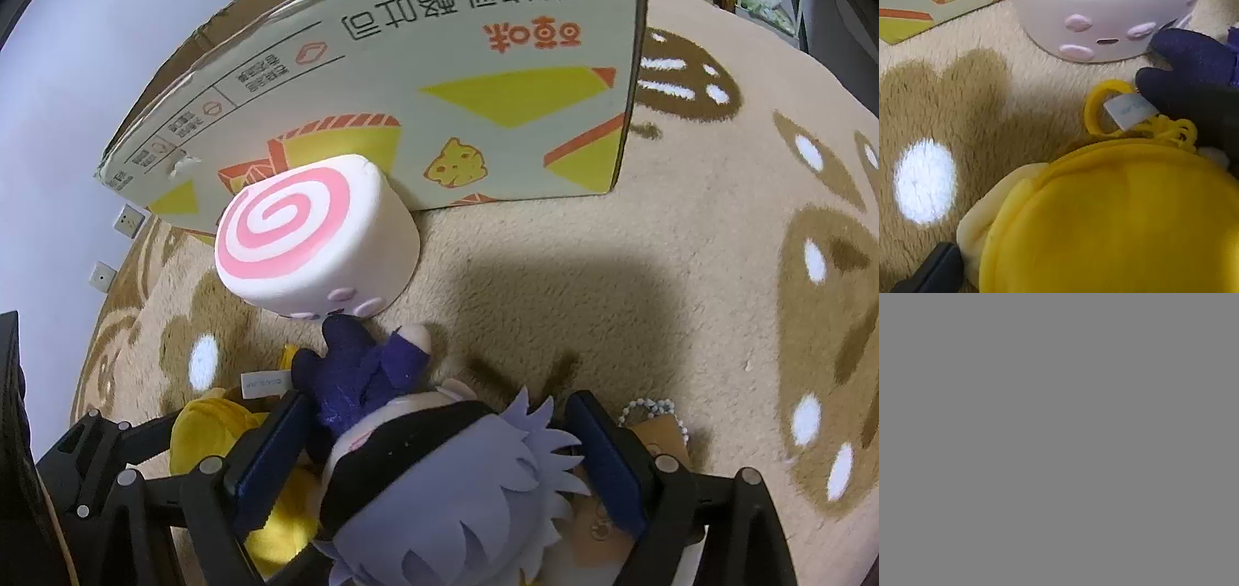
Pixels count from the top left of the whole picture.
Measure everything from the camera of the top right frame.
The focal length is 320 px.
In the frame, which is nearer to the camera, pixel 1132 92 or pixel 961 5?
pixel 1132 92

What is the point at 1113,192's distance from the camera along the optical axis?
76 mm

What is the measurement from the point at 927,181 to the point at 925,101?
37 millimetres

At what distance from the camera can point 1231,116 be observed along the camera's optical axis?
73mm

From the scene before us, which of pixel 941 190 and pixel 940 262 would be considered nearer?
pixel 940 262

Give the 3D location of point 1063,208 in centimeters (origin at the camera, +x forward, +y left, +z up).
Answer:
(7.7, -0.1, -1.5)

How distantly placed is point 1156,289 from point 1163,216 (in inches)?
0.68

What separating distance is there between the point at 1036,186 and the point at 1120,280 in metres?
0.032

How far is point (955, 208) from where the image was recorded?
0.406 feet

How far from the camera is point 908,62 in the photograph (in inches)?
5.80

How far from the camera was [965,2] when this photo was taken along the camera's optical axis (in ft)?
0.467

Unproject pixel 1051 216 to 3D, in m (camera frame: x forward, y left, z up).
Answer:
(0.077, 0.002, -0.017)

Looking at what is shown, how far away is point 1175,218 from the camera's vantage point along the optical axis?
0.071 meters

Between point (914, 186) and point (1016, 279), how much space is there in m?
0.076

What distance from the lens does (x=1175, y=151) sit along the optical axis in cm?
8.0

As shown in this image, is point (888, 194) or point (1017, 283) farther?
point (888, 194)

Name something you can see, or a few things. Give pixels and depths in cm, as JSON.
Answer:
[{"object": "yellow plush", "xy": [1121, 271], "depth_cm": 6.9}]

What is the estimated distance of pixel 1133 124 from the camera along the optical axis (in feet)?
0.323
